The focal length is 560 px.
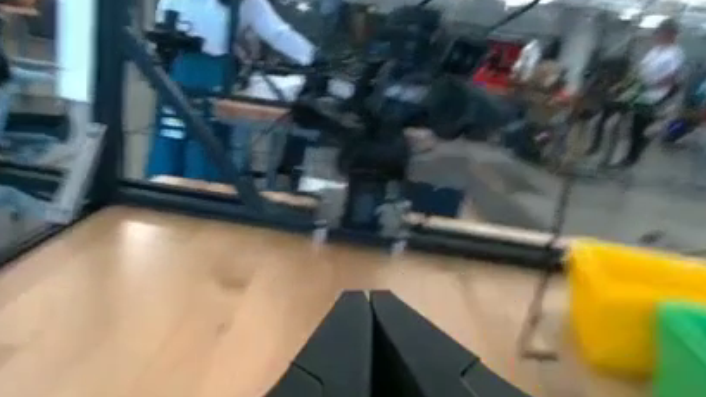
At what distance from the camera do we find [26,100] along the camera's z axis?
2.573m

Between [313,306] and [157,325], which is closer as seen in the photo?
[157,325]

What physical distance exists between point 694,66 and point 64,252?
19.293 ft

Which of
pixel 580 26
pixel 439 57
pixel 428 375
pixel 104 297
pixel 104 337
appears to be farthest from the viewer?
pixel 580 26

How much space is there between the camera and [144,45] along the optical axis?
2.399 feet

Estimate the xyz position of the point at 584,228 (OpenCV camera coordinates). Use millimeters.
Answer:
(1687, 228, 4166)

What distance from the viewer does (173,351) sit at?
0.436 m

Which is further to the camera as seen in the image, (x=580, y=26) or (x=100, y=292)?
(x=580, y=26)

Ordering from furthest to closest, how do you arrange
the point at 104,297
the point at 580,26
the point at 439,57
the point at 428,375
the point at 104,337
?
1. the point at 580,26
2. the point at 439,57
3. the point at 104,297
4. the point at 104,337
5. the point at 428,375

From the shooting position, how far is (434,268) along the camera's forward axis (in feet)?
2.369

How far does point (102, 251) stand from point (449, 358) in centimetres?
60.4

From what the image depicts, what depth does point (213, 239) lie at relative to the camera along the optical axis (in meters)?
0.695

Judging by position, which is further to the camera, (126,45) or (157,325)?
(126,45)

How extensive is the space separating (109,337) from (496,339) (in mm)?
361

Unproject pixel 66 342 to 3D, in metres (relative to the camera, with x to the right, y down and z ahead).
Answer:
(-0.229, 0.115, 0.422)

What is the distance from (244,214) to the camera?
0.790m

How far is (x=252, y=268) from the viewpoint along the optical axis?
2.047 feet

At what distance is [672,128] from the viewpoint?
5.359m

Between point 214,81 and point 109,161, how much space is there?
1517 millimetres

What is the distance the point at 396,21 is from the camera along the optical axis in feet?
2.223

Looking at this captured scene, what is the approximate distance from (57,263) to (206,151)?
0.267 m

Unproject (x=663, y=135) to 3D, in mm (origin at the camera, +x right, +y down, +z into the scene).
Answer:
(2893, -580, 5383)

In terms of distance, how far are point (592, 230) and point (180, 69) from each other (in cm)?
322.3
